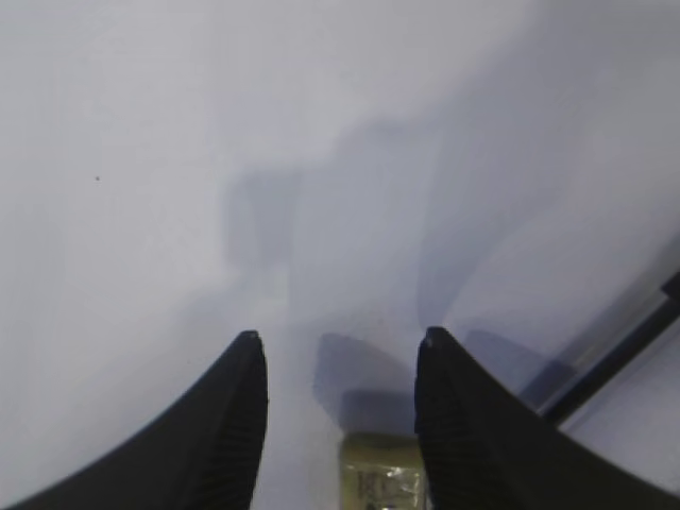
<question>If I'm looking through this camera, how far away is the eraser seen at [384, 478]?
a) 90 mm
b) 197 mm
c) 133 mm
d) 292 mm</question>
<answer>c</answer>
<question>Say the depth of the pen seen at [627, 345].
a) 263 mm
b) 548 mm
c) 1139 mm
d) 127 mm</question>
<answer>d</answer>
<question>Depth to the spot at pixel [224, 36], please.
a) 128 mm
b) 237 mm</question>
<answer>a</answer>
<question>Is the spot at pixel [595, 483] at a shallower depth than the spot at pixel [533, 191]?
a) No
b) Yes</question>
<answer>b</answer>
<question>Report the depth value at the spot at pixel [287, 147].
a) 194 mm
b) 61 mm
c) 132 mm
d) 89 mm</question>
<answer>c</answer>
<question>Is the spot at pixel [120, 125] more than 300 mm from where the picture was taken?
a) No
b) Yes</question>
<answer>a</answer>
